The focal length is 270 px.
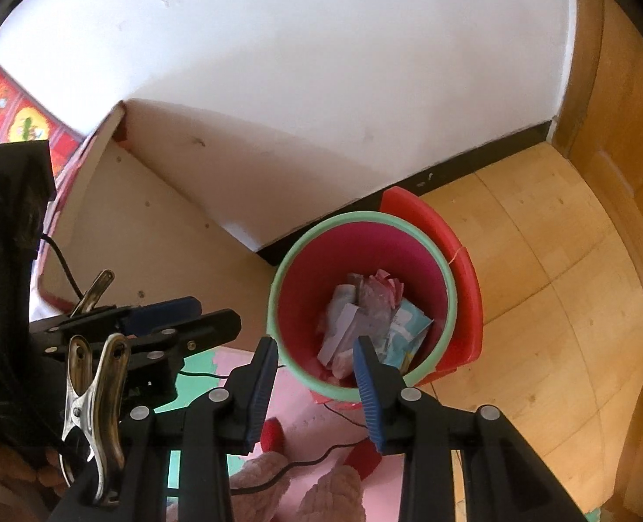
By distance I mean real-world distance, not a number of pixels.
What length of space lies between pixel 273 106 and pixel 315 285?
1.217ft

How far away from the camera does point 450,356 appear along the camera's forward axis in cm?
30.1

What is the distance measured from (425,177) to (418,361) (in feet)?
2.157

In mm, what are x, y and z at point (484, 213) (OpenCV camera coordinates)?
(547, -165, 778)

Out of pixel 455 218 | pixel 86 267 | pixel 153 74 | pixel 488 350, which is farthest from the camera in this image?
pixel 455 218

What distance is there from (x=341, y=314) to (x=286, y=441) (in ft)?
1.900

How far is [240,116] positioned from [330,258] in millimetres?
345

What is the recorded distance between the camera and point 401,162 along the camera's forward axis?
2.420ft

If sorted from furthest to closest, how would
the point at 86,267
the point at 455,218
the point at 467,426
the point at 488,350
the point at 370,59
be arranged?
1. the point at 455,218
2. the point at 488,350
3. the point at 370,59
4. the point at 86,267
5. the point at 467,426

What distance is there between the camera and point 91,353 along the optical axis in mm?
74

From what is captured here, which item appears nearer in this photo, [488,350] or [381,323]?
[381,323]

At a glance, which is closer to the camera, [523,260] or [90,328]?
[90,328]

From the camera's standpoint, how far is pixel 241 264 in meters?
0.715

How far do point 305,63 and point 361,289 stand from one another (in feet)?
1.452

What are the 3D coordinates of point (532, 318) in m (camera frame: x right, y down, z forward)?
(0.629, 0.159, 0.607)

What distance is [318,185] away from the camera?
0.725 m

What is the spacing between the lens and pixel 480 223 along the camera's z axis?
0.771m

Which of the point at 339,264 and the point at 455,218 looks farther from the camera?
the point at 455,218

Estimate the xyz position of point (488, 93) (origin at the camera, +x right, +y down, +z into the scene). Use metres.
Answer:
(0.488, -0.498, 0.563)

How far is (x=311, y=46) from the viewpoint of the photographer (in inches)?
15.23

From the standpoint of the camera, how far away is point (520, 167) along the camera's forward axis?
788mm

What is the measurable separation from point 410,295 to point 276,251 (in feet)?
1.870

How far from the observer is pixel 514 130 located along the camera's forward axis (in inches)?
28.26
